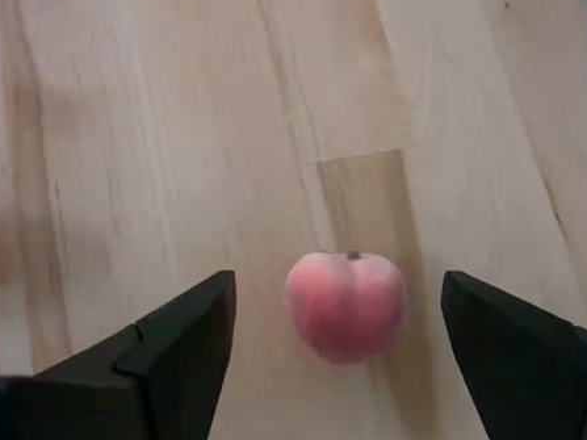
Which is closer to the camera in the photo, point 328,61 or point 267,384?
point 267,384

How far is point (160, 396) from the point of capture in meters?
0.064

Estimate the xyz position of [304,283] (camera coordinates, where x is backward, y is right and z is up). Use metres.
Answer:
(-0.120, 0.003, -0.018)

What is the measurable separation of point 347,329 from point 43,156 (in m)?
0.107

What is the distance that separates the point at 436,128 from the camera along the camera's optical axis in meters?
0.153

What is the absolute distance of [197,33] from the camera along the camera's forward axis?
15.0 centimetres

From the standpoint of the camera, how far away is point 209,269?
13.3 cm

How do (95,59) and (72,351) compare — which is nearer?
(72,351)

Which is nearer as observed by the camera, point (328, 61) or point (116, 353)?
point (116, 353)

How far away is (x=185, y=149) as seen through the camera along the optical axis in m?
0.141

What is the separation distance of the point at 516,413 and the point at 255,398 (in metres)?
0.075

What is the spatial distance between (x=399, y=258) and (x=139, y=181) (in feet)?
0.287

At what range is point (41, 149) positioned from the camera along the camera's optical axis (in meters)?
0.135

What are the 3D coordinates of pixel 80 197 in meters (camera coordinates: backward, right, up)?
(-0.133, -0.066, 0.007)

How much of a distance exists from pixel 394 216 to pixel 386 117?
0.036m

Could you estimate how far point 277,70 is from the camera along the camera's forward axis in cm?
15.1

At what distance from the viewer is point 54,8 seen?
0.480 feet
